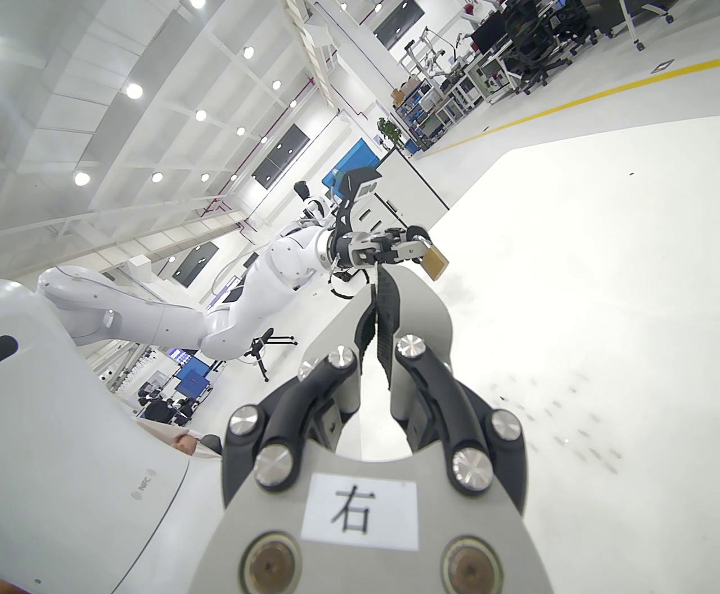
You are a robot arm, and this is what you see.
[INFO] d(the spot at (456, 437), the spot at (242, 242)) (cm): 632.1
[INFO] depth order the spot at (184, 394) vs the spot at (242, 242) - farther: spot at (242, 242)
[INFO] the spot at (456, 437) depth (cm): 6.3
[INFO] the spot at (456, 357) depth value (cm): 33.4
